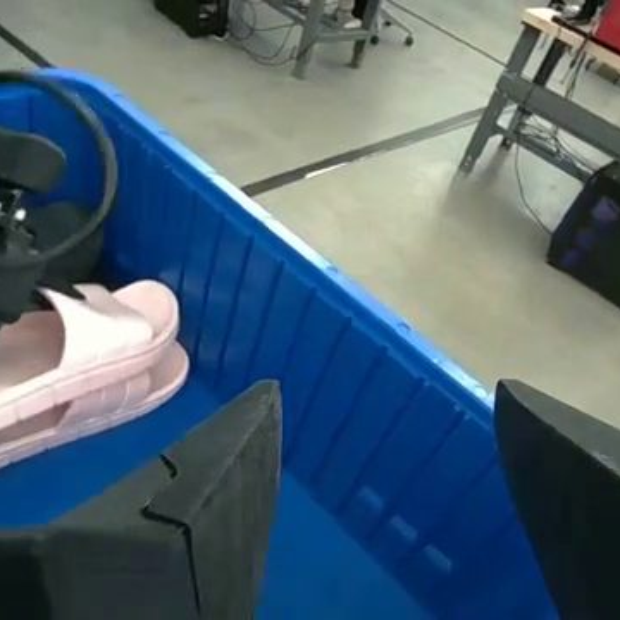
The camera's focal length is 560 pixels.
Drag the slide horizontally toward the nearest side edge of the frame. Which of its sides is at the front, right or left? left
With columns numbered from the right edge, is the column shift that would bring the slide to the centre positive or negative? negative
